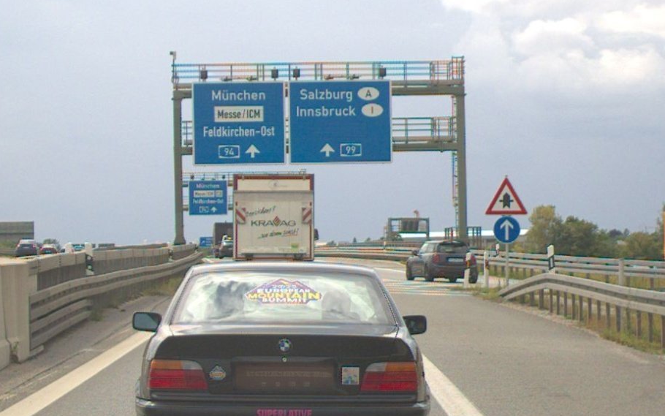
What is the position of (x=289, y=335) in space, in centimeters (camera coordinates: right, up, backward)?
(-22, -65, -1287)

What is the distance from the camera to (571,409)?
21.7 metres

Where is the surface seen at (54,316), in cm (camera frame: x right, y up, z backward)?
(-340, -132, -3057)

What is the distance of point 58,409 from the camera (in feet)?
69.5

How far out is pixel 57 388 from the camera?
24.2m

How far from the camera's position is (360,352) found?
1272 centimetres

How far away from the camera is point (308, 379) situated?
1281cm

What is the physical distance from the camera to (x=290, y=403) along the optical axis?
12730 millimetres

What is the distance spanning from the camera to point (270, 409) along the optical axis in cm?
1273

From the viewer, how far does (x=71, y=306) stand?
1282 inches

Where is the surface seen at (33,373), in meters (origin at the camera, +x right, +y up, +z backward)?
(-3.22, -1.76, -26.86)

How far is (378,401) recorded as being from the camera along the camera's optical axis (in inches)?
503
